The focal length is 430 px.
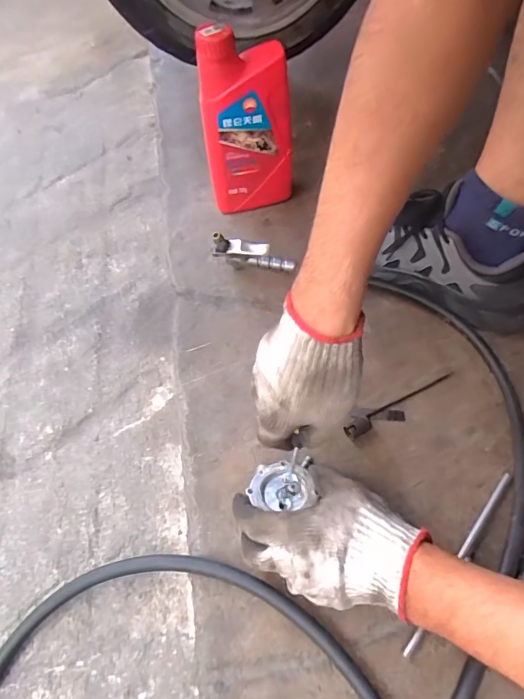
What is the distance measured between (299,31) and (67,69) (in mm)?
604

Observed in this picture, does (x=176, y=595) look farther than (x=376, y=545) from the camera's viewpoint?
Yes

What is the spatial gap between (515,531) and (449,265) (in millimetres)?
278

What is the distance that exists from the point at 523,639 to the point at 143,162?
0.78 meters

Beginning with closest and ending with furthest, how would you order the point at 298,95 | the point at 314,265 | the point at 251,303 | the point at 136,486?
the point at 314,265 < the point at 136,486 < the point at 251,303 < the point at 298,95

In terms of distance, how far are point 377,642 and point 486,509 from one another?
0.526 feet

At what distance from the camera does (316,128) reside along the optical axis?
76.5 centimetres

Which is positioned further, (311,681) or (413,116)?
(311,681)

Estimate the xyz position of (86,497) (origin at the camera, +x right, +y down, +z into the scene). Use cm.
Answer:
(-18.2, 15.4, 45.0)

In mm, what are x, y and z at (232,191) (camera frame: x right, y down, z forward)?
(-41, -223, 612)

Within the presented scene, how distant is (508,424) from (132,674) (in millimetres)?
434

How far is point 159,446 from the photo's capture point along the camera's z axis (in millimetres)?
469

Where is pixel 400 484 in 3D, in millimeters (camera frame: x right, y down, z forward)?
(141, 137, 440)

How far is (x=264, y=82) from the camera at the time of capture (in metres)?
0.51

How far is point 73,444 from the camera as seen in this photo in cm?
48.6

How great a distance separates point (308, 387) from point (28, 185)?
2.297 feet

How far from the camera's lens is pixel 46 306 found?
598mm

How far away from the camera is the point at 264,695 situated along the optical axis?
13.75 inches

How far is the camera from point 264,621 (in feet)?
1.23

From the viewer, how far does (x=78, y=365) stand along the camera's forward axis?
53.8 cm

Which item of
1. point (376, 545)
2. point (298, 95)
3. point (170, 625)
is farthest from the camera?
point (298, 95)

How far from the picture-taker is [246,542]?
37.4cm

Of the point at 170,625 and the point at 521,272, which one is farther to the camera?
the point at 521,272
